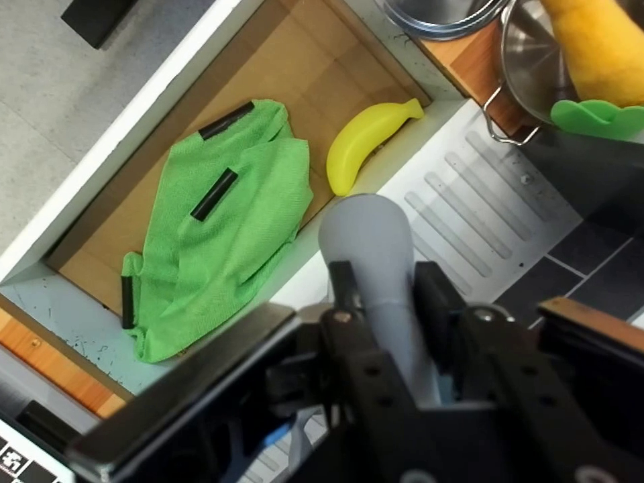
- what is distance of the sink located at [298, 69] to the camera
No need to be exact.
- 40cm
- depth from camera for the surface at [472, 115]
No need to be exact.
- 33cm
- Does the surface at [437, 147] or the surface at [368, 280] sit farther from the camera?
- the surface at [437, 147]
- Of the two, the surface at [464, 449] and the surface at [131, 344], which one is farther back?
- the surface at [131, 344]
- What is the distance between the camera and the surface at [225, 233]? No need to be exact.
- 41cm
